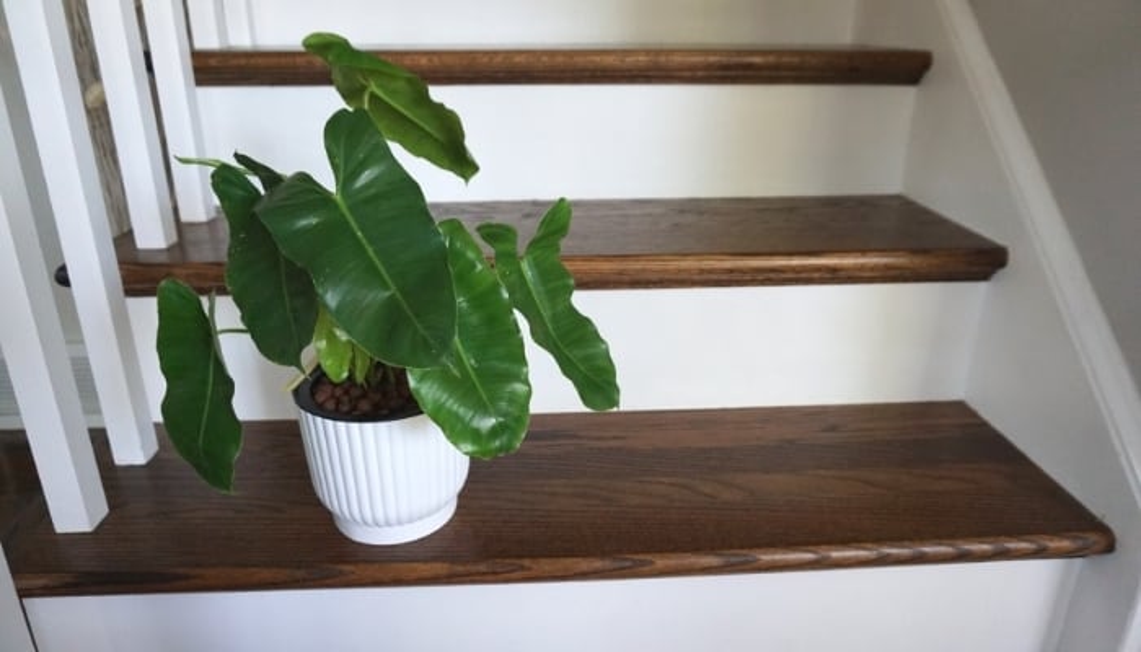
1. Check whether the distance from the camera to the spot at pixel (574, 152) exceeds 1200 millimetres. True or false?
true
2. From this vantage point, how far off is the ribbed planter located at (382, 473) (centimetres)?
approximately 125.5 centimetres
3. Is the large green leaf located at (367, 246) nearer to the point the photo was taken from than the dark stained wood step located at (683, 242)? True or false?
true
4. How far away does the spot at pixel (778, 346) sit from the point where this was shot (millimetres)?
approximately 1571 millimetres
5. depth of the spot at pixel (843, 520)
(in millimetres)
approximately 1372 millimetres
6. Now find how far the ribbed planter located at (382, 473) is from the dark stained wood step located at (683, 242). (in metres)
approximately 0.513 metres
